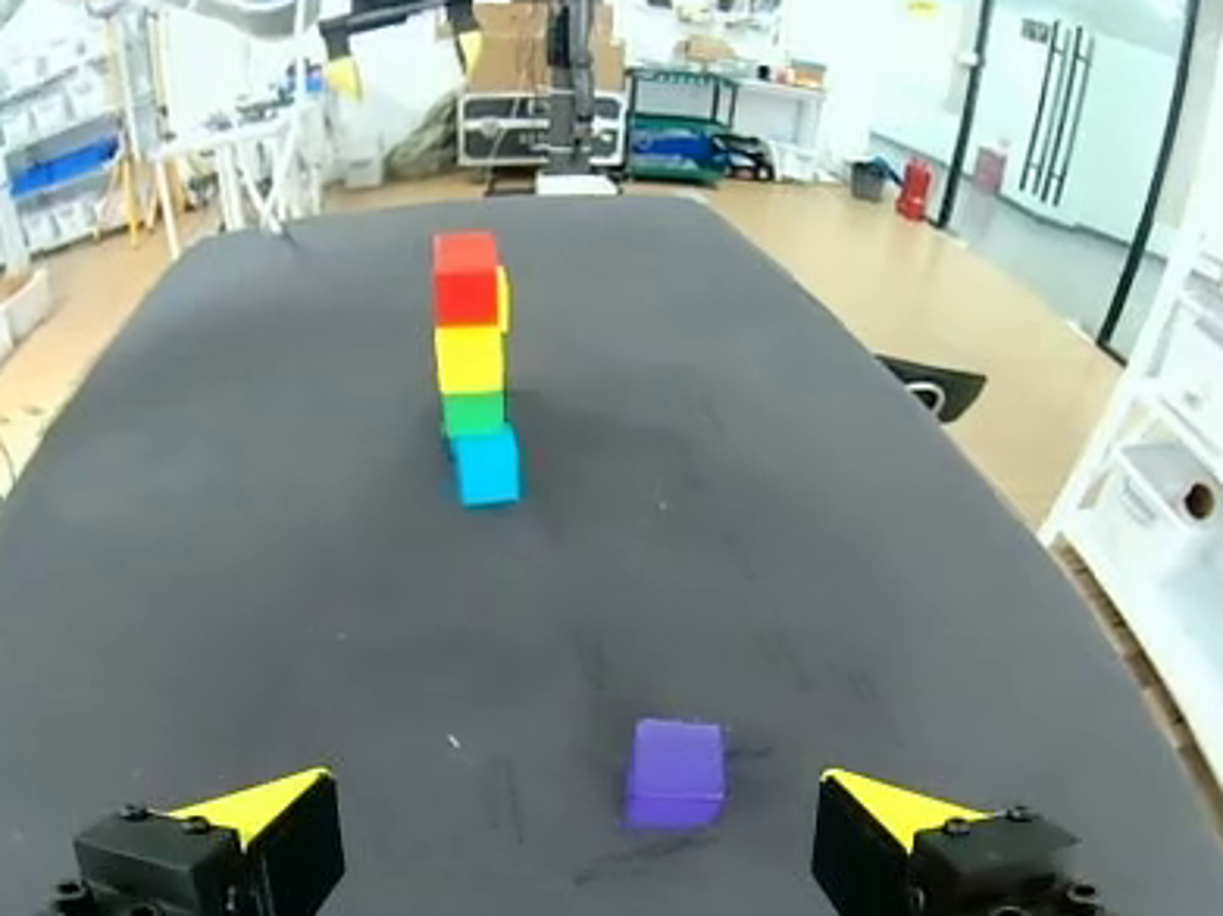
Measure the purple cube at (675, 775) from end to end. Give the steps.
True size ≈ 3.1 cm
Opposite edges: (630, 775), (724, 775)
Size in pixels = 724 - 630 = 94 px
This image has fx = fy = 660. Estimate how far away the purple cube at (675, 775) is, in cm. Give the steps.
Depth = focal length * true size / size in pixels = 660 * 3.1 / 94 = 21.8 cm
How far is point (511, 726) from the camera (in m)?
0.252
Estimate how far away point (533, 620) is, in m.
0.290
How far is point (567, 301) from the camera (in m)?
0.524
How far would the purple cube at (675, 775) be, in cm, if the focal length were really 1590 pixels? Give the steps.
Depth = focal length * true size / size in pixels = 1590 * 3.1 / 94 = 52.4 cm
